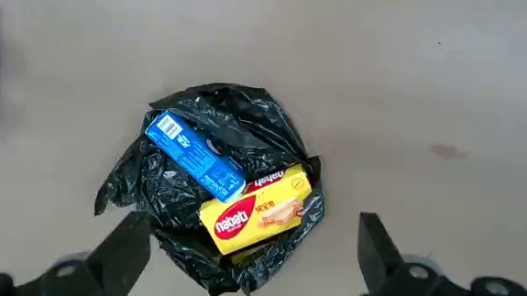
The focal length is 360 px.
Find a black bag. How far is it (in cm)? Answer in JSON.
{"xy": [246, 106], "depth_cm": 58.9}
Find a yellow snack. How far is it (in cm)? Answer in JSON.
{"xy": [269, 207], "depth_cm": 62.1}
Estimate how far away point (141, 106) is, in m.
0.626
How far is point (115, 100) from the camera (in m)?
0.625
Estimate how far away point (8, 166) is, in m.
0.650
